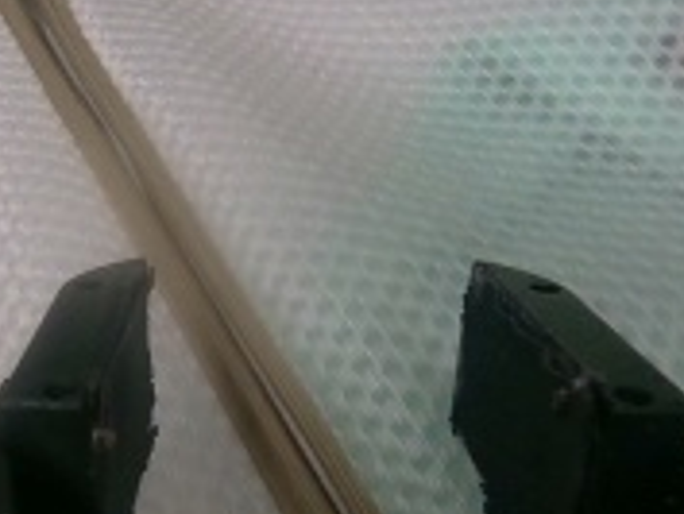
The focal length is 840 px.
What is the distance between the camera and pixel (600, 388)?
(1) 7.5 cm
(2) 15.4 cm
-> (1)
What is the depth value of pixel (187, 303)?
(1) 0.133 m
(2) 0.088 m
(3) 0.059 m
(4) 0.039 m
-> (1)
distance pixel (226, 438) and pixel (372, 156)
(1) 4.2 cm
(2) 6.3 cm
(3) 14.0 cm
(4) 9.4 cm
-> (2)
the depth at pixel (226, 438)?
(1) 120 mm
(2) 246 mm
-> (1)
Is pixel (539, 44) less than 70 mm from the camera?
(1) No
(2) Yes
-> (1)
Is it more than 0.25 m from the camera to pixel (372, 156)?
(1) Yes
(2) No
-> (2)
